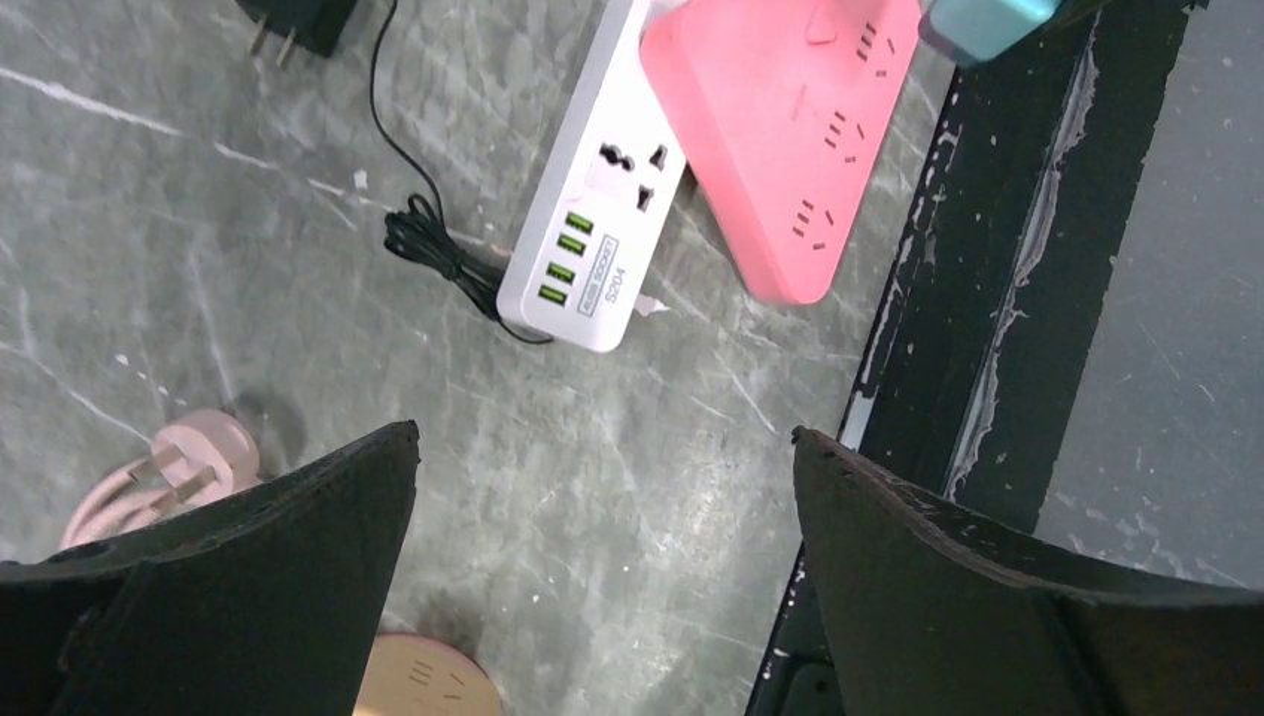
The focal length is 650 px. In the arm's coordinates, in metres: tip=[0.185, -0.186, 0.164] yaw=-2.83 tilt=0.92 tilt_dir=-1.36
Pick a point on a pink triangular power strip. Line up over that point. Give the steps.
Pink triangular power strip: at (774, 73)
Going straight down, the gripper lands at: (572, 406)
Gap right in the picture ≈ 0.076 m
Gap up in the picture ≈ 0.139 m
Picture right, in the arm's axes = (cos(yaw), sin(yaw)) = (cos(-2.83), sin(-2.83)) = (-0.952, -0.307)
Picture up, in the arm's axes = (-sin(yaw), cos(yaw)) = (0.307, -0.952)
Move = gap right · picture right + gap up · picture up = 0.076 · (-0.952, -0.307) + 0.139 · (0.307, -0.952) = (-0.030, -0.156) m
New position = tip + move = (0.185, -0.186) + (-0.030, -0.156) = (0.155, -0.342) m
Distance to move = √((-0.030)² + (-0.156)²) = 0.159 m
Lined up before the move (within 0.02 m)? 0.159 ≥ 0.02, so no
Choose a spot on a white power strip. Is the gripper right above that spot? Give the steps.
White power strip: at (582, 257)
Going straight down, the gripper lands at: (572, 406)
Gap right in the picture ≈ 0.000 m
Gap up in the picture ≈ 0.063 m
Picture right, in the arm's axes = (cos(yaw), sin(yaw)) = (cos(-2.83), sin(-2.83)) = (-0.952, -0.307)
Picture up, in the arm's axes = (-sin(yaw), cos(yaw)) = (0.307, -0.952)
Move = gap right · picture right + gap up · picture up = 0.000 · (-0.952, -0.307) + 0.063 · (0.307, -0.952) = (0.019, -0.060) m
New position = tip + move = (0.185, -0.186) + (0.019, -0.060) = (0.204, -0.246) m
Distance to move = √(0.019² + (-0.060)²) = 0.063 m
Lined up (within 0.02 m)? 0.063 ≥ 0.02, so no
